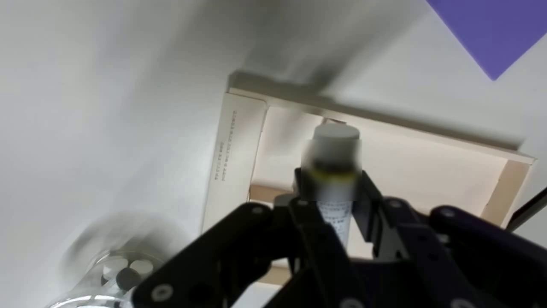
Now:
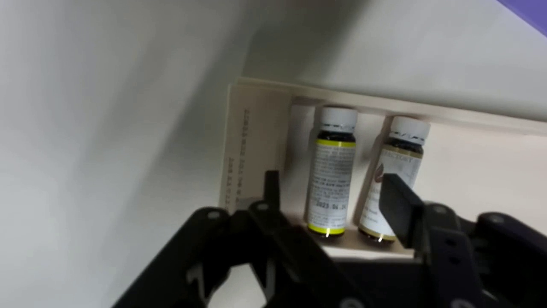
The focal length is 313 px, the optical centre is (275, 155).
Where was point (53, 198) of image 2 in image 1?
[96, 110]
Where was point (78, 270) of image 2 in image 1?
[107, 164]
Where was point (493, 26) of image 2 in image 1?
[438, 47]
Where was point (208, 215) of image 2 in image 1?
on the gripper
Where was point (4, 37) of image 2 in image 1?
out of view
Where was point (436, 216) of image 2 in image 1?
on the gripper
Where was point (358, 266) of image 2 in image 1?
on the gripper
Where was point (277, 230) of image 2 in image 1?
on the gripper
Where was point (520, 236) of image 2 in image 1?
on the gripper
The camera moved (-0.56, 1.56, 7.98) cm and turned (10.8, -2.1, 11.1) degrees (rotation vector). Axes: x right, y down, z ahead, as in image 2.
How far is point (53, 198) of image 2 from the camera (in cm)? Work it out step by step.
In image 1: (96, 110)
Lens distortion: small
Without the rotation = (96, 110) rotated by (-10.8, 2.1, -11.1) degrees = (111, 203)
Shift in x = 111 - 53 = 58 px
Pixels from centre = 111 - 275 = -164 px
Depth = (focal length · move right - pixels from centre · move ahead) / shift = (313 · (-0.56) - (-164) · 7.98) / 58 = (-175.28 - (-1308.72)) / 58 = 1133.44 / 58 = 19.5 cm
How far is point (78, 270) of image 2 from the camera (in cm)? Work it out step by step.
In image 1: (107, 164)
Lens distortion: small
Without the rotation = (107, 164) rotated by (-10.8, 2.1, -11.1) degrees = (127, 255)
Shift in x = 127 - 78 = 49 px
Pixels from centre = 127 - 275 = -148 px
Depth = (focal length · move right - pixels from centre · move ahead) / shift = (313 · (-0.56) - (-148) · 7.98) / 49 = (-175.28 - (-1181.04)) / 49 = 1005.76 / 49 = 20.5 cm
